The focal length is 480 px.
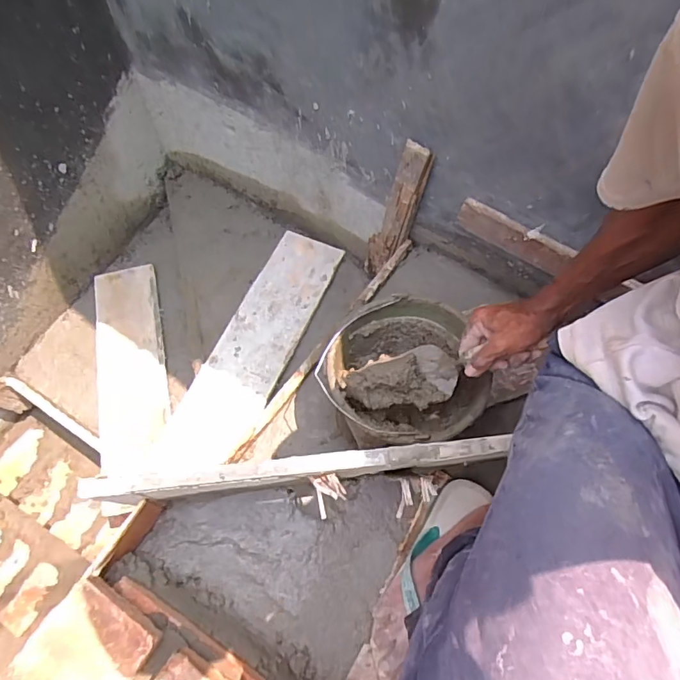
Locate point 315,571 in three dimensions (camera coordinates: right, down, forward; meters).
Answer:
(-0.031, 0.295, 0.617)

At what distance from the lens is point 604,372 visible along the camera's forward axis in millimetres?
368

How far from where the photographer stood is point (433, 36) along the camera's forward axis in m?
0.66

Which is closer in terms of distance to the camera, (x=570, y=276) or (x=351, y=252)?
(x=570, y=276)

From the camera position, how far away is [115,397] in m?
1.21

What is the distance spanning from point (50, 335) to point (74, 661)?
42.58 inches

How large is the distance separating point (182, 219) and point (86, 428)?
606mm

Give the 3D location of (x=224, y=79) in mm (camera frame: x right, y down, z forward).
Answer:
(-237, -535, 993)

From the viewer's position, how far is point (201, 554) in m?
0.62

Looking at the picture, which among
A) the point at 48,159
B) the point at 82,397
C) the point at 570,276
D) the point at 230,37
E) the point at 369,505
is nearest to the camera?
the point at 570,276

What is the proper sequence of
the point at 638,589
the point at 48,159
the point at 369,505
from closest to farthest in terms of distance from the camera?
the point at 638,589 → the point at 369,505 → the point at 48,159

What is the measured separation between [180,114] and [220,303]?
0.48 meters

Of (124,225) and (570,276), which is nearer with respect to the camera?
(570,276)

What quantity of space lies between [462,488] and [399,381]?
0.536 feet

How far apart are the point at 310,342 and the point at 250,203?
0.43m

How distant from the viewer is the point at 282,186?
1.17 meters

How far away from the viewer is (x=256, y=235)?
1.29 meters

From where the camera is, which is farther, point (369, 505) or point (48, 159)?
point (48, 159)

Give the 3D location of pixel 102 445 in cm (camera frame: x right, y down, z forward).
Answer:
(-57.1, 25.5, 116.3)

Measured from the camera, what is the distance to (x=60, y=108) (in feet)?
3.45

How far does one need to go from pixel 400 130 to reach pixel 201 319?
0.69 metres

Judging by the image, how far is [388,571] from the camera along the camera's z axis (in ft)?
2.03

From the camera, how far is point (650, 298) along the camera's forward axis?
1.219ft
